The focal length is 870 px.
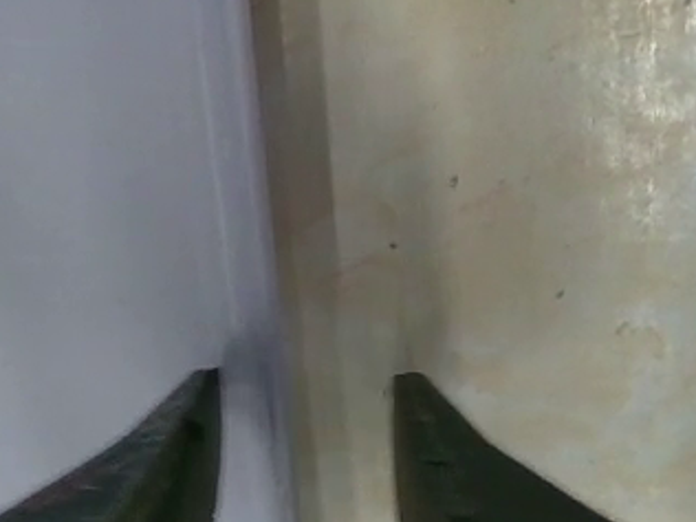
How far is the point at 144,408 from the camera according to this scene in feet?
0.504

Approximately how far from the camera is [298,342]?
0.491ft

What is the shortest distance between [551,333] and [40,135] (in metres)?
0.091

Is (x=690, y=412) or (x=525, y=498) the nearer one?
(x=525, y=498)

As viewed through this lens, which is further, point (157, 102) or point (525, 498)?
point (157, 102)

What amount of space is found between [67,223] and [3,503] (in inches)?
2.32

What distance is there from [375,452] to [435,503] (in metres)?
0.053

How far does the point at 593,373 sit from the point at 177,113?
8.2 centimetres

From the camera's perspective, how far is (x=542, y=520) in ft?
0.284

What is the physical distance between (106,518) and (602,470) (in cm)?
9.8

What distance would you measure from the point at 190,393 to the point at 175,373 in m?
0.019

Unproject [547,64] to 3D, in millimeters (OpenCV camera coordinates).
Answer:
(30, -30, 133)

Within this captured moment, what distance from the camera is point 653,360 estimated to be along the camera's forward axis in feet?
0.481

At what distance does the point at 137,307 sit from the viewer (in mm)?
147

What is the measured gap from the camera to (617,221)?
14.0 cm

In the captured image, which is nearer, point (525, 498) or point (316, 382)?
point (525, 498)

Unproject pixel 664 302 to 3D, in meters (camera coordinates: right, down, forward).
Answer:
(0.052, 0.007, 0.143)

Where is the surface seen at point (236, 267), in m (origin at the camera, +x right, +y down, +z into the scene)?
(-0.019, 0.001, 0.144)

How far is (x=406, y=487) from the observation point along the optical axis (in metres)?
0.130

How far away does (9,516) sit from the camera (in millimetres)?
87

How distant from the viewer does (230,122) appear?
0.137m
